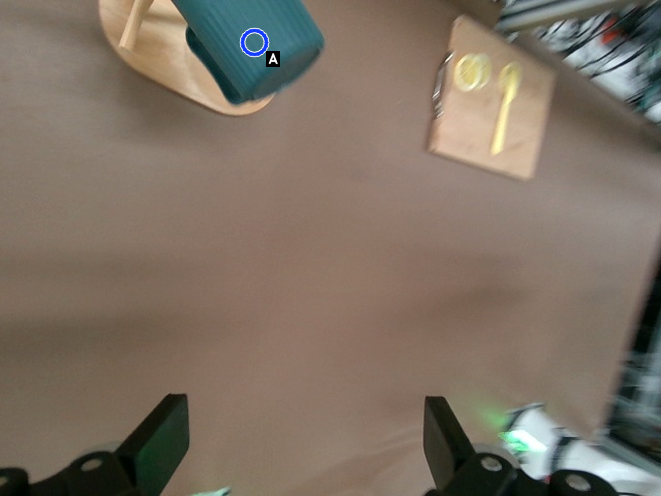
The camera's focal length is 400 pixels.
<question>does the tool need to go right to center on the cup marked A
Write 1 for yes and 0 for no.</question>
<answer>0</answer>
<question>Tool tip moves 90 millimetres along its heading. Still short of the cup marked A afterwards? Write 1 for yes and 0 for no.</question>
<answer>1</answer>
